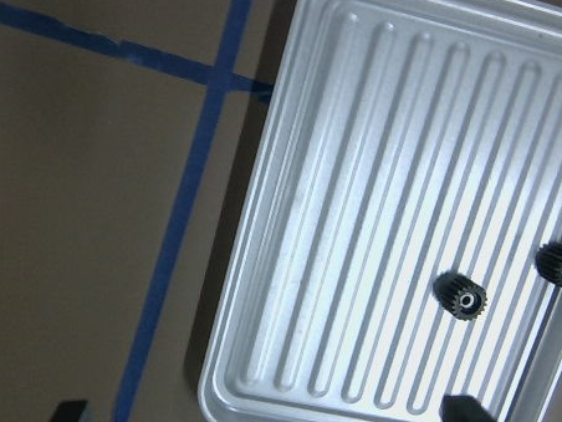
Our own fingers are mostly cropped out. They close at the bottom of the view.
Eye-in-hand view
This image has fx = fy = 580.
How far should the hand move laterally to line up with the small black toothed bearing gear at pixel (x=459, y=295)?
11.6 cm to the right

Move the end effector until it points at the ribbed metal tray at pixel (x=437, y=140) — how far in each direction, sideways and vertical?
10.2 cm to the right, 7.4 cm up

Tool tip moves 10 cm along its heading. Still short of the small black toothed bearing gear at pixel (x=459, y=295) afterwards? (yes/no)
yes

